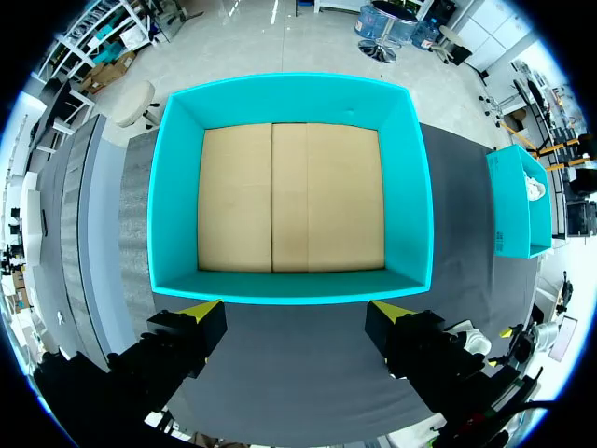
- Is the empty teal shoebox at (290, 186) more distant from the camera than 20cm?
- Yes.
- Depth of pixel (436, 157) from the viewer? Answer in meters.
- Around 0.350m.
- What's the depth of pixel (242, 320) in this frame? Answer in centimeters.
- Around 34.5cm.
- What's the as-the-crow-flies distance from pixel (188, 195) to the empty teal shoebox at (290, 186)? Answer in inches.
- Around 7.2in.
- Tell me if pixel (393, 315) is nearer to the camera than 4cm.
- No.
